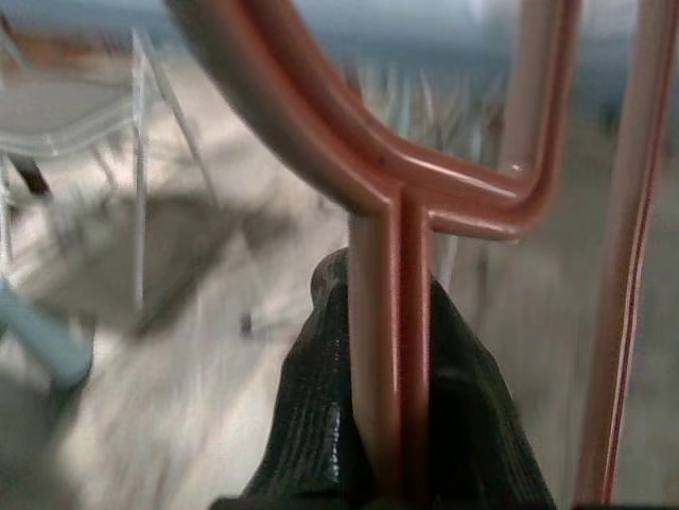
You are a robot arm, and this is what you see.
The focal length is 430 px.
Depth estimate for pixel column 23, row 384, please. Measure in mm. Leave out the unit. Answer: 909
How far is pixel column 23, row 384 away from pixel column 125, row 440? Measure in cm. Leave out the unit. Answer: 27.6
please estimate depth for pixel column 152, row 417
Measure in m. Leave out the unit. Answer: 0.862
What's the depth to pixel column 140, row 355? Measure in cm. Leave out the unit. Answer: 95.7
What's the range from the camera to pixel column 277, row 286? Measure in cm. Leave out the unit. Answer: 110.2
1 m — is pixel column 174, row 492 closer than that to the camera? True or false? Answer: true
